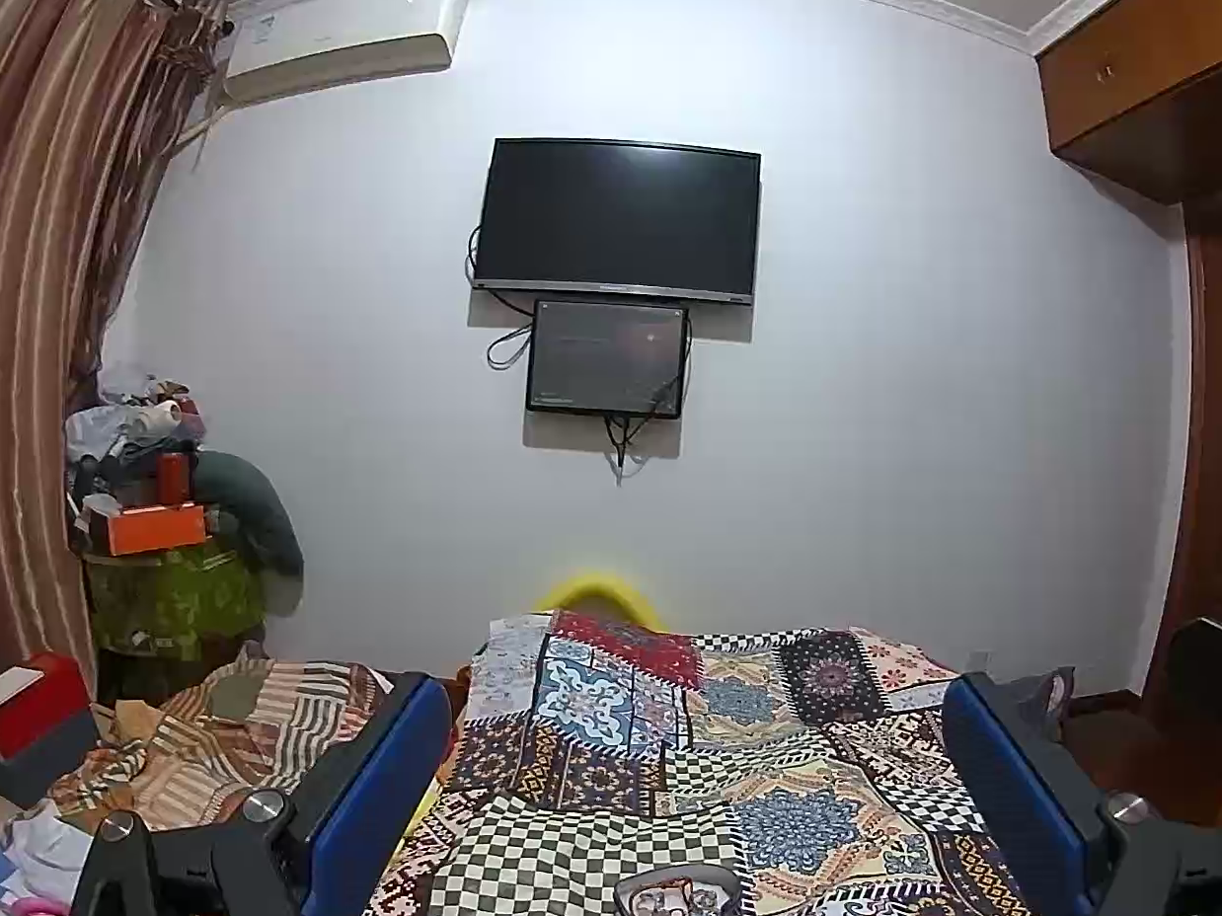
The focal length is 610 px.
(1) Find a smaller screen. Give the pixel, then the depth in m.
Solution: (x=609, y=356), 1.47 metres
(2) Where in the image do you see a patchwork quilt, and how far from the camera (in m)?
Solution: (x=775, y=810), 0.54 metres
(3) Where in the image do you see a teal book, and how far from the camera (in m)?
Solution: Teal book not found.
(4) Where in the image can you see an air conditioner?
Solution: (x=341, y=50)
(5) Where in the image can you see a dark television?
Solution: (x=619, y=218)
